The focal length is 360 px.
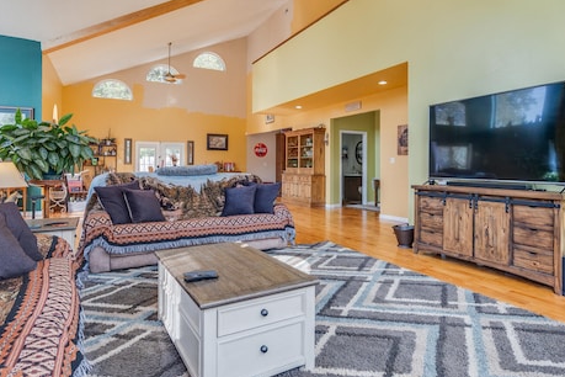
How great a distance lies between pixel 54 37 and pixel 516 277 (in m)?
7.37

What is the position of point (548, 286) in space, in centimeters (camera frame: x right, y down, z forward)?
(222, 81, 293)

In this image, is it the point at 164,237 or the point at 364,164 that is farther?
the point at 364,164

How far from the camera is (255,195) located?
14.2 ft

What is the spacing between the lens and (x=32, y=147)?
3.07 meters

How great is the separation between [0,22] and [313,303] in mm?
6393

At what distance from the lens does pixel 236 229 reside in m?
4.02

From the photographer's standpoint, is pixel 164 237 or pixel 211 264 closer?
pixel 211 264

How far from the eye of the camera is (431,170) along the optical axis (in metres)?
4.03

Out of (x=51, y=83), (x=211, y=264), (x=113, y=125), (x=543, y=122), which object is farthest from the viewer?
(x=113, y=125)

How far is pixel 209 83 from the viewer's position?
36.2ft

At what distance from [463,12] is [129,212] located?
13.4ft

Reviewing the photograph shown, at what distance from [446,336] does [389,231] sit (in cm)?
332

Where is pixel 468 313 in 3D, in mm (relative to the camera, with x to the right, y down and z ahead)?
(1279, 852, 2455)

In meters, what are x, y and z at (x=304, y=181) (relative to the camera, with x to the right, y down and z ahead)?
(0.55, -0.18, 8.65)

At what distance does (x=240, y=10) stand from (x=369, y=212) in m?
5.50

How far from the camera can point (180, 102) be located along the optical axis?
35.3 ft

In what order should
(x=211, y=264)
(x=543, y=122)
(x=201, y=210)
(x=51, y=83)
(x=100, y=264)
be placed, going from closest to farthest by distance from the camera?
(x=211, y=264), (x=543, y=122), (x=100, y=264), (x=201, y=210), (x=51, y=83)

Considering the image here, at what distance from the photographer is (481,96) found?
342 centimetres

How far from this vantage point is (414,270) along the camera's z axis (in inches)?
136

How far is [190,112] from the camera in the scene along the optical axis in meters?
10.9

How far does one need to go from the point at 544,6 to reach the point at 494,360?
3.03 meters
